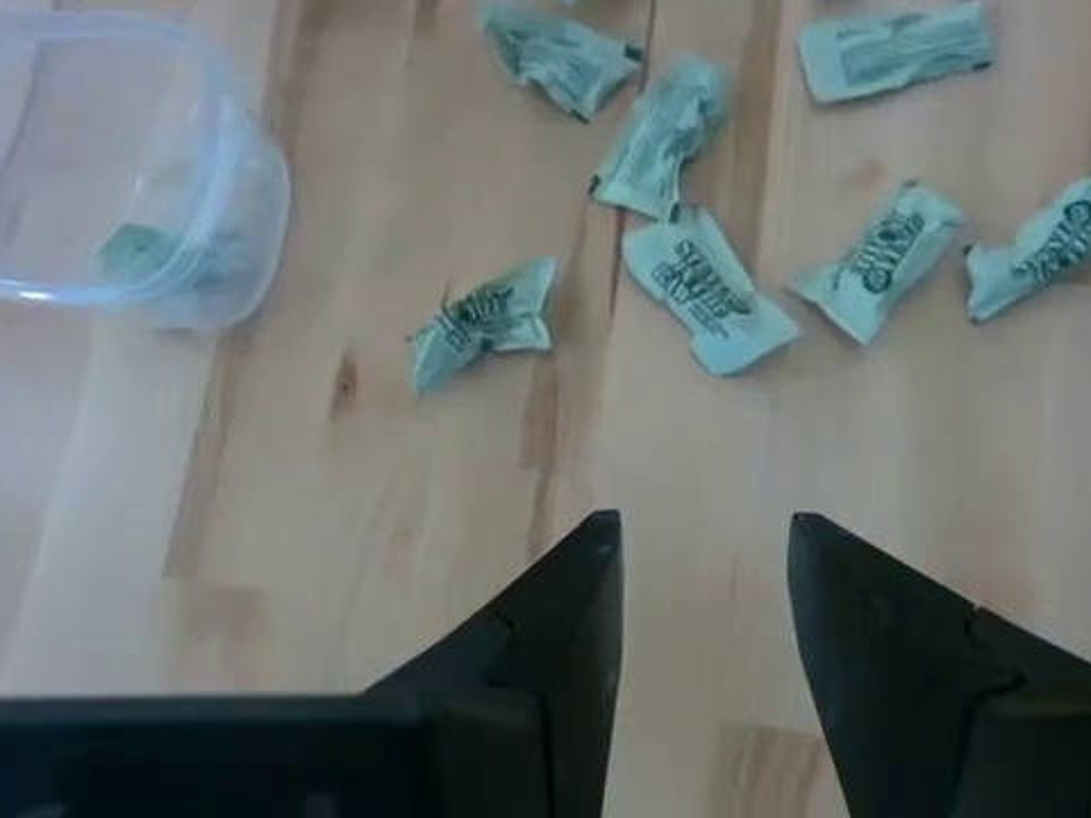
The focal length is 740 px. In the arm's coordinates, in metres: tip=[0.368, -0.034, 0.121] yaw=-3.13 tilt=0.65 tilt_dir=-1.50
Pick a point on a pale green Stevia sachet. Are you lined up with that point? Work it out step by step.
Pale green Stevia sachet: pixel (858, 287)
Going straight down, the gripper lands at: (694, 592)
Error right in the image ~ 0.051 m
Error up in the image ~ 0.086 m
Image right, in the arm's axes = (cos(yaw), sin(yaw)) = (cos(-3.13), sin(-3.13)) = (-1.000, -0.012)
Image up, in the arm's axes = (-sin(yaw), cos(yaw)) = (0.012, -1.000)
Move = error right * image right + error up * image up = 0.051 * (-1.000, -0.012) + 0.086 * (0.012, -1.000) = (-0.050, -0.087) m
New position = tip + move = (0.368, -0.034) + (-0.050, -0.087) = (0.318, -0.121) m
Length of the move = sqrt((-0.050)**2 + (-0.087)**2) = 0.100 m
Lined up (within 0.02 m)? 0.100 >= 0.02, so no
